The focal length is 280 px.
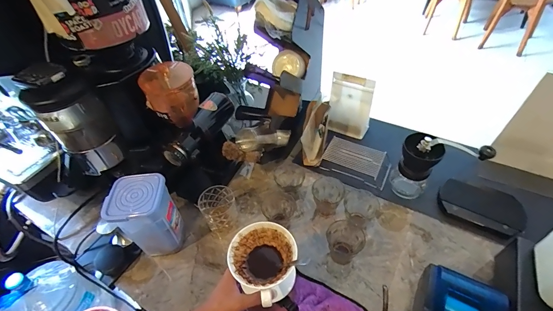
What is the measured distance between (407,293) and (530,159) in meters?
0.466

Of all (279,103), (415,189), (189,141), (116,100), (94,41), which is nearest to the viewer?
(94,41)

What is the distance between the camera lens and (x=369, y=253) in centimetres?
64.3

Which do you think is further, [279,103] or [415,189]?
[279,103]

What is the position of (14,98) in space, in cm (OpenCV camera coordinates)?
(-72.9, -16.0, 79.1)

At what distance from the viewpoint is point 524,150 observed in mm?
694

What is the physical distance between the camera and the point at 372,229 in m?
0.682

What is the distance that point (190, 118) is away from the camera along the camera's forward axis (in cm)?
65.2

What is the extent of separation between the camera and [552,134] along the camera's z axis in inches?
25.64

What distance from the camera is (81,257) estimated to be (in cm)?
66.8

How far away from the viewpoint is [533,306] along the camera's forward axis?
46.3 centimetres

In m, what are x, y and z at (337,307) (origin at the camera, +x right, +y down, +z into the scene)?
(0.121, 0.302, 0.565)

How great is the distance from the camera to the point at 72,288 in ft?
3.811

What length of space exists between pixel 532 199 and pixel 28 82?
45.28 inches

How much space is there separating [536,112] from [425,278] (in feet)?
1.497

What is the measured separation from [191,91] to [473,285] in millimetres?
620

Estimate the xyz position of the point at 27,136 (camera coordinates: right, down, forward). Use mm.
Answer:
(-593, -45, 677)

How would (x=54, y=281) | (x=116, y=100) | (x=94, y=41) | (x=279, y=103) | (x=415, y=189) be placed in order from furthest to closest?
(x=54, y=281), (x=279, y=103), (x=415, y=189), (x=116, y=100), (x=94, y=41)

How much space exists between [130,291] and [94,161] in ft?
0.970

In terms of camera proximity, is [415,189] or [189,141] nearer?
[189,141]

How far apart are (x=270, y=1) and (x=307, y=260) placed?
57.4cm

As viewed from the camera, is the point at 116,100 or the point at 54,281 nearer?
the point at 116,100

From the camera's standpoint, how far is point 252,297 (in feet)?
1.595
